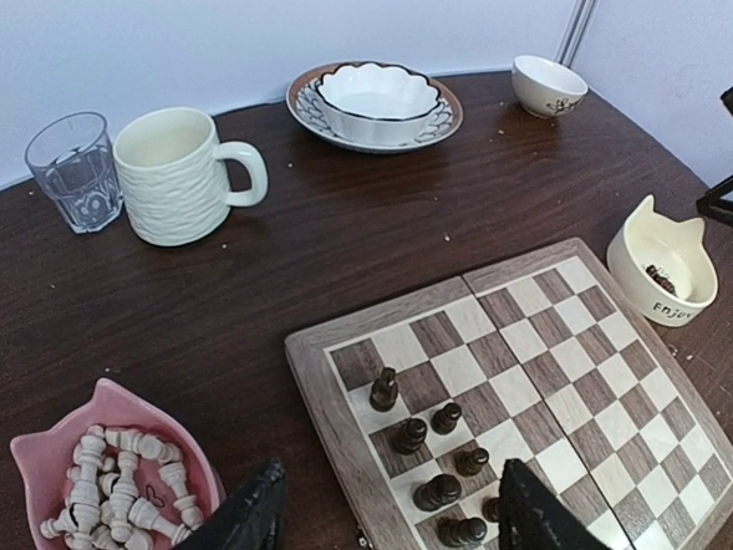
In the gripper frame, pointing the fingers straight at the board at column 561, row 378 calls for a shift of 4.8 in right and 4.1 in down.
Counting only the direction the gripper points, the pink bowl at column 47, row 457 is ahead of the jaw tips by 1.9 in.
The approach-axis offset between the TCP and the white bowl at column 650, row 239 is 12.9 in.
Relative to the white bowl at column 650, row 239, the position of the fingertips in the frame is lower.
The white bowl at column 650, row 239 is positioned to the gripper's right.
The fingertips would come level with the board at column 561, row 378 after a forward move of 6.2 in.
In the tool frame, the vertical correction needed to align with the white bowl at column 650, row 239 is 2.3 in down.
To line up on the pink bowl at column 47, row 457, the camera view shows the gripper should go down.
